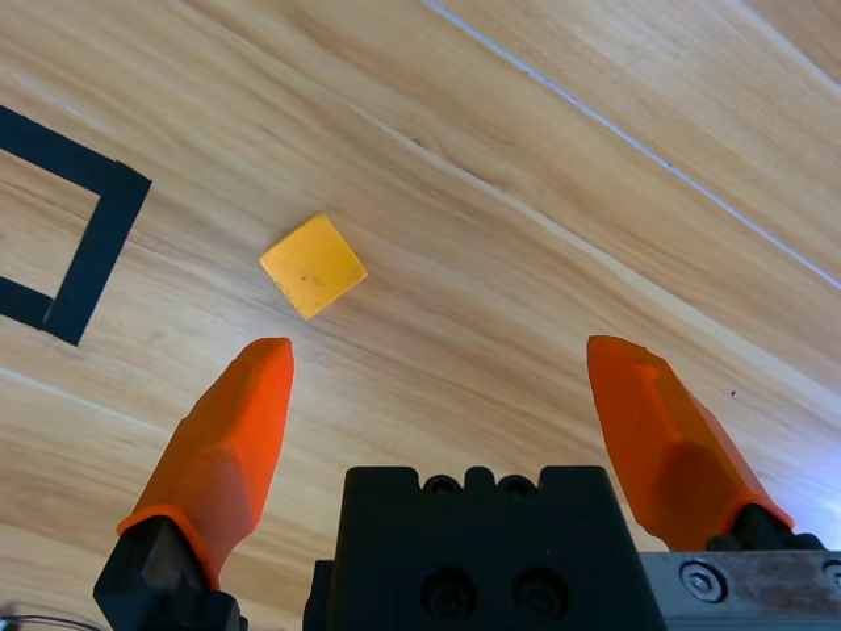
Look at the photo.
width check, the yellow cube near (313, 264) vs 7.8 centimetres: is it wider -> no
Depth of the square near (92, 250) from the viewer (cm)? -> Maybe 27.5 centimetres.
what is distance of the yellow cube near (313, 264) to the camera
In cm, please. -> Depth: 28.9 centimetres.
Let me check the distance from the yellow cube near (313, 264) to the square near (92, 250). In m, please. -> Roughly 0.118 metres.
